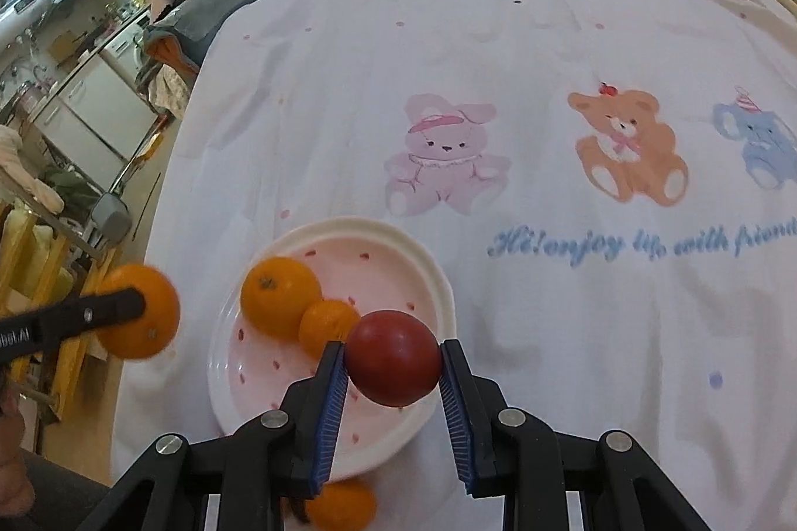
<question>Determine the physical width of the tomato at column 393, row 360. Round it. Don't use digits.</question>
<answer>Three centimetres</answer>
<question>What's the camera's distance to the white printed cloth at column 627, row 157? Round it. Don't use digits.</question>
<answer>Twenty-four centimetres</answer>
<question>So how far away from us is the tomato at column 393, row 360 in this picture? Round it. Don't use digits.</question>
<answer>Eleven centimetres</answer>
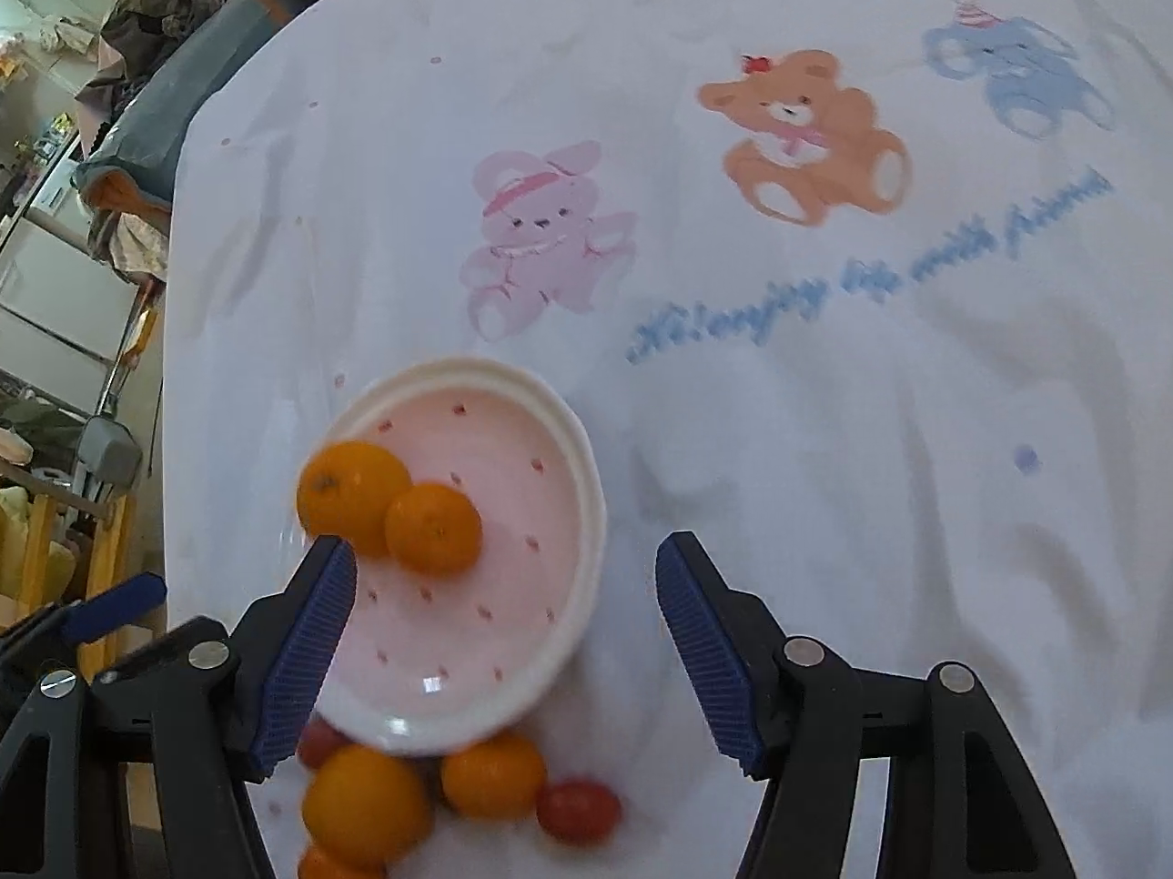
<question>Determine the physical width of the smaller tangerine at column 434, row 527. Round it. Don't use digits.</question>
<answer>Four centimetres</answer>
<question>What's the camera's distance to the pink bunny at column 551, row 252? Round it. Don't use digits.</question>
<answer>Thirty-one centimetres</answer>
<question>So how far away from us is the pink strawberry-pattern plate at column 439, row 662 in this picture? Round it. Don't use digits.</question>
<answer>Twenty-five centimetres</answer>
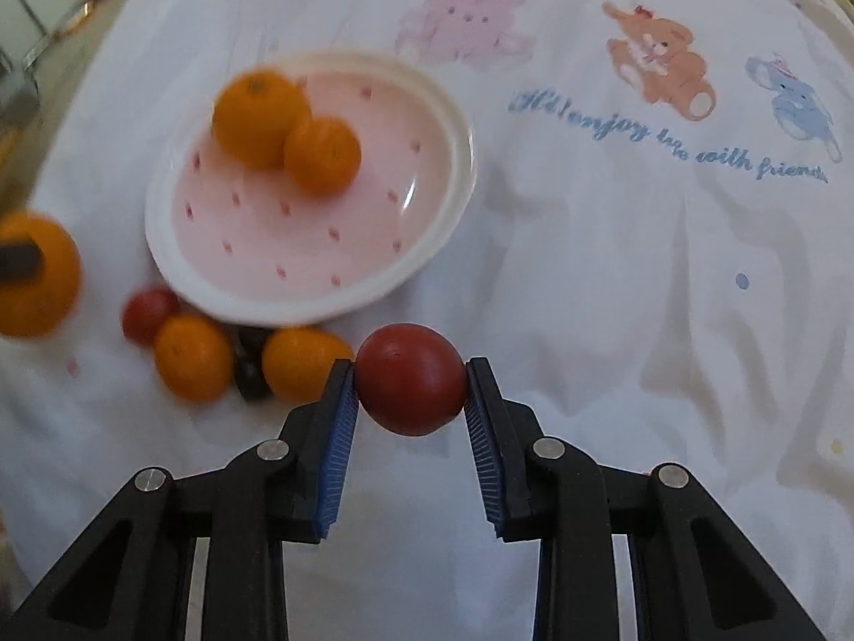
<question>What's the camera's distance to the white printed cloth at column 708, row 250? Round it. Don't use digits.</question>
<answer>Twenty centimetres</answer>
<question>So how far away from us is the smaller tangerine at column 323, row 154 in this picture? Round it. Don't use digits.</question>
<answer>Twenty-two centimetres</answer>
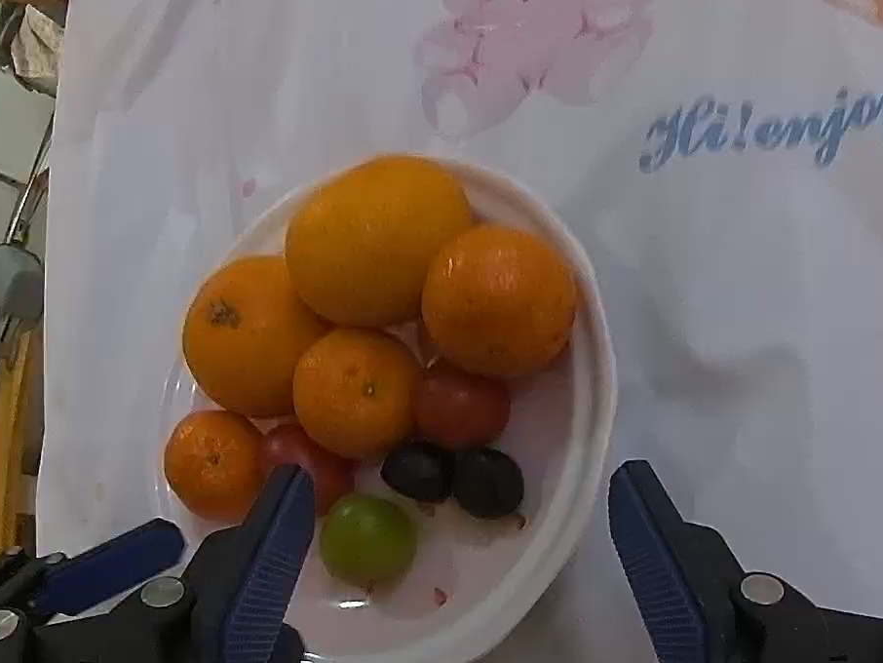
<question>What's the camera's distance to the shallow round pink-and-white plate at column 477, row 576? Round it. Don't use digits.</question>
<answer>Seventeen centimetres</answer>
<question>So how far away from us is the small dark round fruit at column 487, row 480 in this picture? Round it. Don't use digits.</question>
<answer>Seventeen centimetres</answer>
